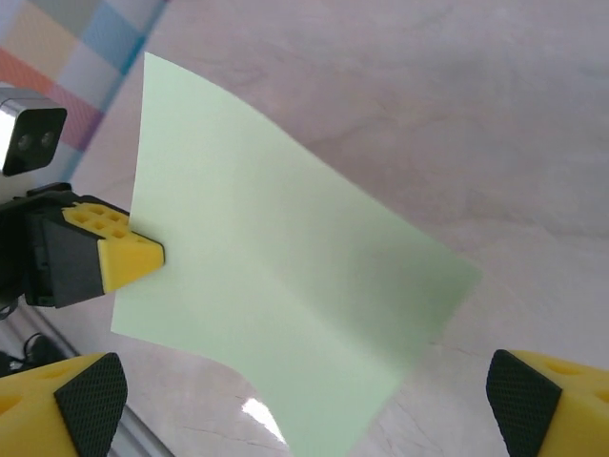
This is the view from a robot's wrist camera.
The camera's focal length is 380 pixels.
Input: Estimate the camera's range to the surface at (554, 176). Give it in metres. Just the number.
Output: 0.327
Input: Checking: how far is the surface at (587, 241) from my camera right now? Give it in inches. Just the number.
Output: 11.9
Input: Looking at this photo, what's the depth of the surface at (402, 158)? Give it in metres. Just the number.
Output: 0.395
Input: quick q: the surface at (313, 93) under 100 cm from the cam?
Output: Yep
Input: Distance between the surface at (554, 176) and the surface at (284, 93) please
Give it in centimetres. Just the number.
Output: 32.7
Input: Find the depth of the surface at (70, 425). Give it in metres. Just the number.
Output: 0.074
